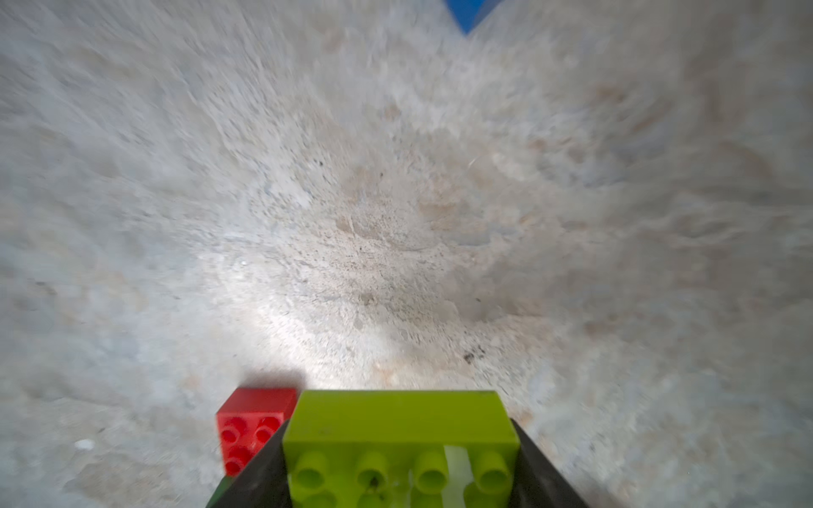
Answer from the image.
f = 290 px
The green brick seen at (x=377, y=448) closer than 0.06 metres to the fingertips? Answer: Yes.
